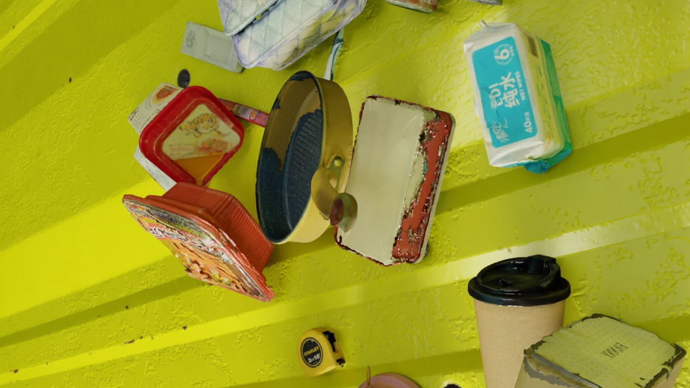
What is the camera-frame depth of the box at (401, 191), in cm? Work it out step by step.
Edges: (411, 102), (375, 263)
Real size across the view ≈ 17.1 cm
Size in pixels = √((411 − 375)² + (263 − 102)²) = 165 px
Focal length ≈ 600 px
Distance from the camera = focal length × real size ÷ size in pixels = 600 × 17.1 ÷ 165 = 62.2 cm
